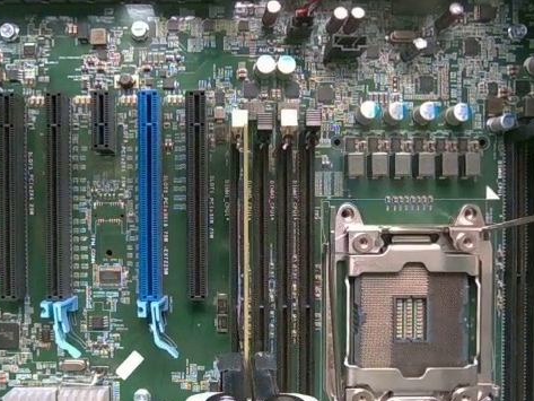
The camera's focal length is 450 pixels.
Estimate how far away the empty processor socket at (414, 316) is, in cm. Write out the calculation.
Real size ≈ 7.5 cm
Opposite edges: (325, 316), (491, 317)
Size in pixels = √((491 - 325)² + (317 - 316)²) = 166 px
Distance from the camera = focal length × real size / size in pixels = 450 × 7.5 / 166 = 20.3 cm
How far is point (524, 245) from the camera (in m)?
0.199
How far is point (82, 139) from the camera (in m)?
0.199
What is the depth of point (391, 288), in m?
0.197
